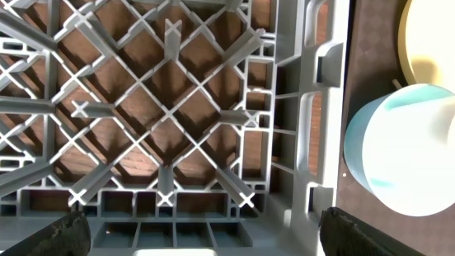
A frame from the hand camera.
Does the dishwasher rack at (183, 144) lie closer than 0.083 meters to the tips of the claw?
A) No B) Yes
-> A
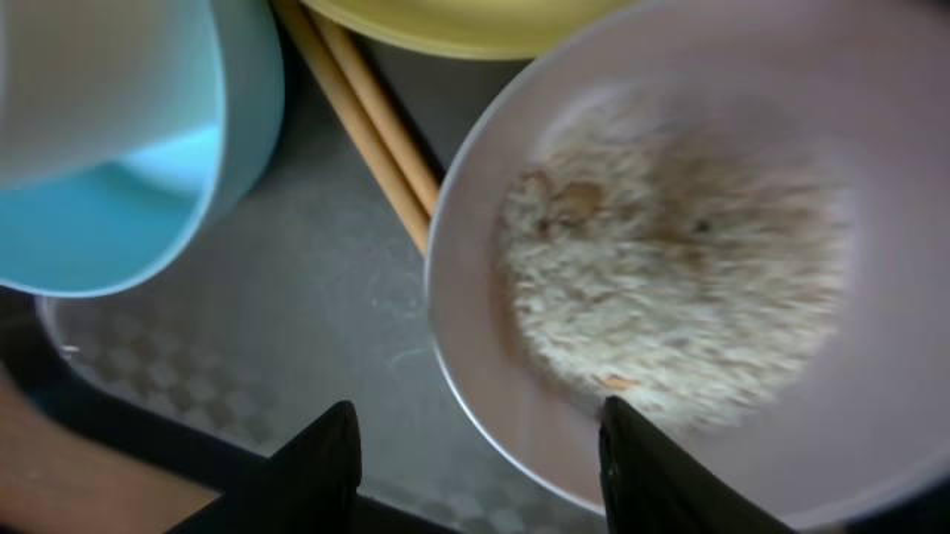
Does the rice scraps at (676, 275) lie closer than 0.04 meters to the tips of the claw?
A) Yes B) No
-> B
